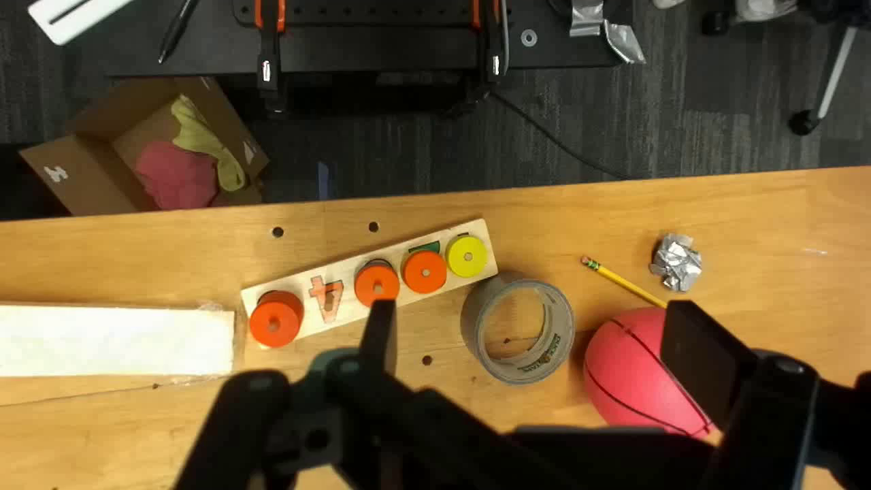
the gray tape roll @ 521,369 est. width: 9.8 cm
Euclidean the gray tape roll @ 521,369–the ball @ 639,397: 9.9 cm
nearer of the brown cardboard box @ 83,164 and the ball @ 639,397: the ball
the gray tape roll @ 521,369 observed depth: 44.2 cm
